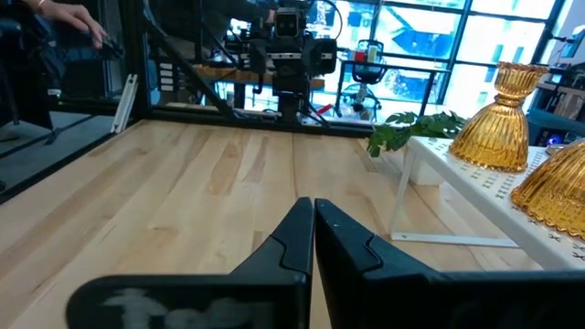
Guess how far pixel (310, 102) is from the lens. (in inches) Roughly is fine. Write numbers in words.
Twenty-nine inches.
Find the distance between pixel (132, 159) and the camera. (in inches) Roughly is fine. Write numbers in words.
Twenty-one inches.
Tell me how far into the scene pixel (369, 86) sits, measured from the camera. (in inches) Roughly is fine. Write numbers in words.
One hundred thirty-one inches.
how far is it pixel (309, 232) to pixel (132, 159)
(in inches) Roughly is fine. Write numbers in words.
Twenty-one inches.
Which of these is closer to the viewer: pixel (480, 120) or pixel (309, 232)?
Pixel (309, 232).
